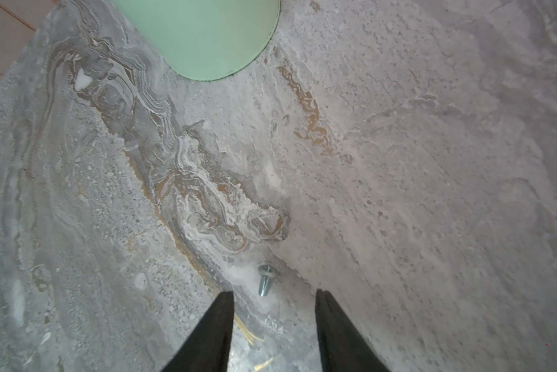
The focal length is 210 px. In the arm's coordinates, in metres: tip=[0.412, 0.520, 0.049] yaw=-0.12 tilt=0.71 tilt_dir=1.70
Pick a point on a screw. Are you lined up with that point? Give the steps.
Screw: at (266, 270)
Where the gripper would land if lowered vertically: (288, 285)
Offset right in the picture ≈ -0.013 m
Offset up in the picture ≈ 0.007 m
Picture right, in the arm's axes = (cos(yaw), sin(yaw)) = (cos(-0.12), sin(-0.12)) = (0.993, -0.120)
Picture up, in the arm's axes = (-sin(yaw), cos(yaw)) = (0.120, 0.993)
Move = offset right × picture right + offset up × picture up = -0.013 × (0.993, -0.120) + 0.007 × (0.120, 0.993) = (-0.012, 0.009) m
Goal = tip + move = (0.412, 0.520) + (-0.012, 0.009) = (0.400, 0.529) m
Length of the move = √((-0.012)² + 0.009²) = 0.015 m
Lined up (within 0.02 m)? 0.015 < 0.02, so yes
